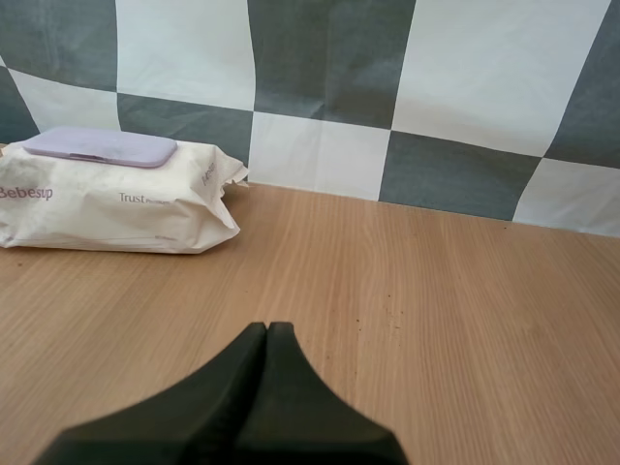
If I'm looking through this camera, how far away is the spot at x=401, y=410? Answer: 22.9 cm
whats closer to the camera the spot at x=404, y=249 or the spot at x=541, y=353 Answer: the spot at x=541, y=353
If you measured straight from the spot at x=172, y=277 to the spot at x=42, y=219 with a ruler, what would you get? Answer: 11.2 cm
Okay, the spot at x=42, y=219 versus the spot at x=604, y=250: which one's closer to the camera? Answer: the spot at x=42, y=219
